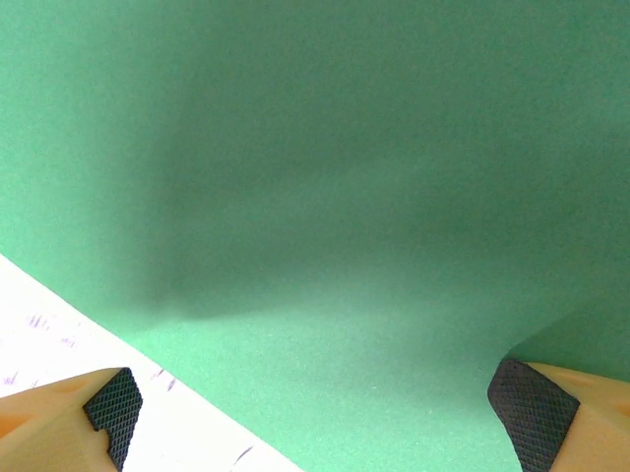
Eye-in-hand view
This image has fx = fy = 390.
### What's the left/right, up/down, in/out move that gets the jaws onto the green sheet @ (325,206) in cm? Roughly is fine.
Should be 0 centimeters to the right, 4 centimeters up and 2 centimeters forward.

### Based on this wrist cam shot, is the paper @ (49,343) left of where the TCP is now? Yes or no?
yes

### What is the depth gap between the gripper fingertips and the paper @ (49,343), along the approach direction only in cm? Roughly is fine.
Approx. 3 centimeters.

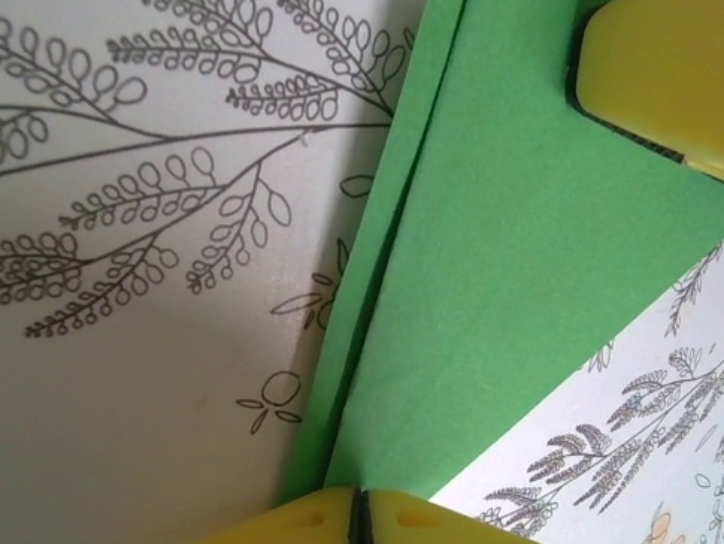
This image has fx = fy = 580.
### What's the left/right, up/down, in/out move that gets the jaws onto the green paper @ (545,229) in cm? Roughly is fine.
Should be 3 centimeters to the right, 4 centimeters up and 3 centimeters forward.

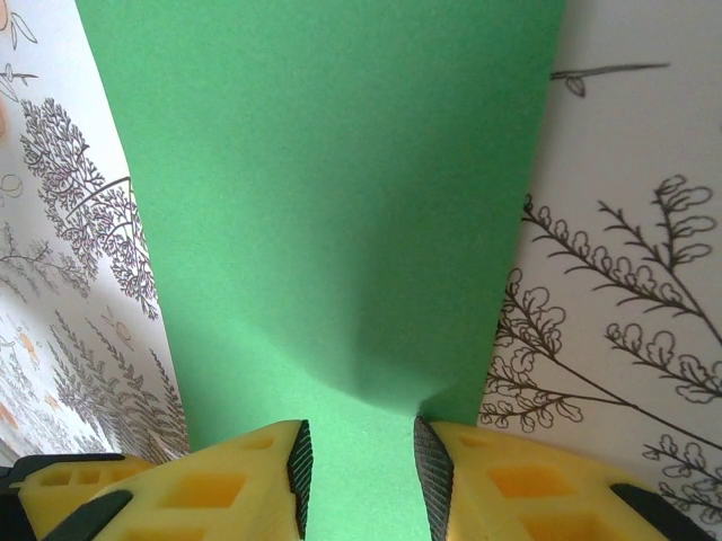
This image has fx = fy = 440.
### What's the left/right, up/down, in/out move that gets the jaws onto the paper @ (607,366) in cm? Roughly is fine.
Should be 3 centimeters to the right, 3 centimeters up and 2 centimeters back.

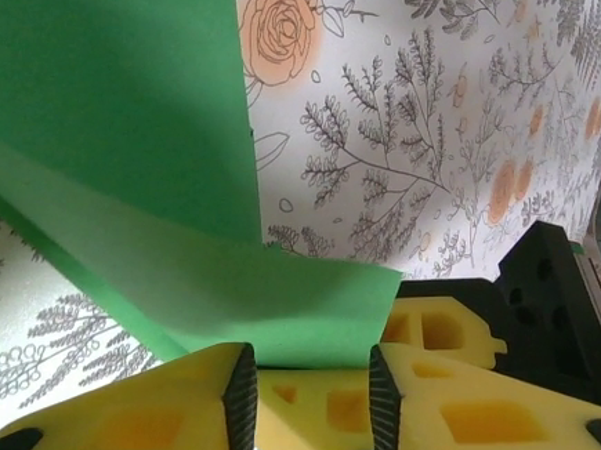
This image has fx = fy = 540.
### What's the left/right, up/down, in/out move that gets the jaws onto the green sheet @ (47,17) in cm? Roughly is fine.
Should be 4 centimeters to the left, 6 centimeters up and 2 centimeters forward.

